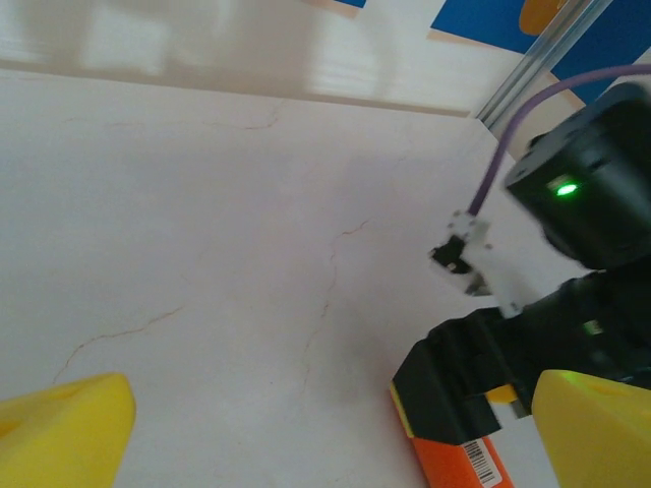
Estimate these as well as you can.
Operator: Which of the spot at 375,72 and the spot at 569,90 is at the greater distance from the camera?
Robot: The spot at 569,90.
Operator: Checking: how far is the spot at 441,403 from my camera right now? Give it in cm. Roughly is fine. Write numbers in words.
Robot: Twenty-three centimetres.
Operator: hey which is further back, the spot at 364,467 or the spot at 278,16
Robot: The spot at 278,16.
Operator: I'd like to know the distance between the spot at 364,467 and the spot at 278,16. Give it in cm. Roughly is fine. Write numbers in words.
Robot: Forty-seven centimetres.
Operator: Which one is more distant from the lens: the spot at 191,230 or the spot at 466,204?
Robot: The spot at 466,204.
Operator: how far the spot at 569,90 from the spot at 191,230
Give it in cm. Roughly is fine. Write numbers in words.
Robot: Sixty-nine centimetres.
